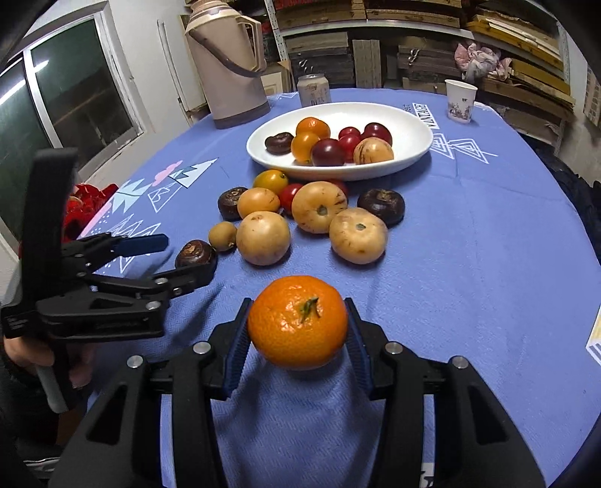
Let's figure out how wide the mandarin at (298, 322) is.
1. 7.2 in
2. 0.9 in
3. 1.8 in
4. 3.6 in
3
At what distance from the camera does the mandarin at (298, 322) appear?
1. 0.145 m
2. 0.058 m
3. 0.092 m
3
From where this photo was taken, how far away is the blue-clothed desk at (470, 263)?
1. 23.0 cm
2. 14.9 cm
2
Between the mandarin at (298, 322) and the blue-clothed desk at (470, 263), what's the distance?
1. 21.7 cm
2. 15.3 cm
2
